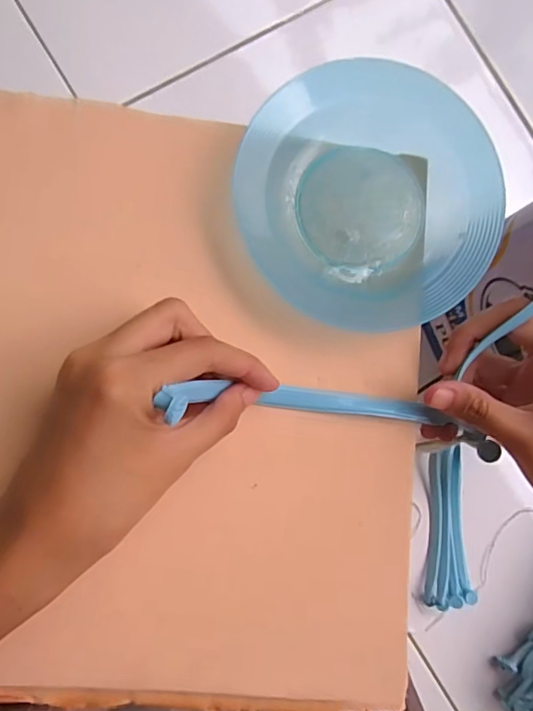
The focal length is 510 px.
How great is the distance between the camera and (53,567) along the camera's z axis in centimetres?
19.2

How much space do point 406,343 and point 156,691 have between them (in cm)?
20.6

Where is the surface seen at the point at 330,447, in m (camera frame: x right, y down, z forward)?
(0.032, 0.046, 0.259)

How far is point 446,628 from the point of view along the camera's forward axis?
0.497m

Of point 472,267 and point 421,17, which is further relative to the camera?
point 421,17

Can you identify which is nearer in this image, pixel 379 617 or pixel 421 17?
pixel 379 617

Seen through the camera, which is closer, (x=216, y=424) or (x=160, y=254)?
(x=216, y=424)

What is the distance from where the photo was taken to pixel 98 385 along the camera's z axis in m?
0.188

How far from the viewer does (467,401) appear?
9.47 inches

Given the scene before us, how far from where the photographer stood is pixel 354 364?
26.2cm

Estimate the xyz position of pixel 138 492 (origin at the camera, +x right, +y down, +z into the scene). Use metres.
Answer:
(-0.051, 0.054, 0.203)

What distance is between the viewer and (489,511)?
19.97 inches

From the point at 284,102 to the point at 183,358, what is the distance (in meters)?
0.135

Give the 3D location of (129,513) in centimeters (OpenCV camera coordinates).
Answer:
(-5.4, 6.2, 20.2)

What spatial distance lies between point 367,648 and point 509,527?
1.067 ft

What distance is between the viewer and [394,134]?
26.3 cm

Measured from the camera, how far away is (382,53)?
55.5 centimetres

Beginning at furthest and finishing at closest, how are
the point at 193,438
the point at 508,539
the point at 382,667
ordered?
the point at 508,539 > the point at 382,667 > the point at 193,438

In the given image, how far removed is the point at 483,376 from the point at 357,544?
0.108 metres

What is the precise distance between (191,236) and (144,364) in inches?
3.57

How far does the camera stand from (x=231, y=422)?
231 mm

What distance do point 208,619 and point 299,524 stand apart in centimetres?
6.2

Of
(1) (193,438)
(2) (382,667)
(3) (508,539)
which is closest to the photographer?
(1) (193,438)
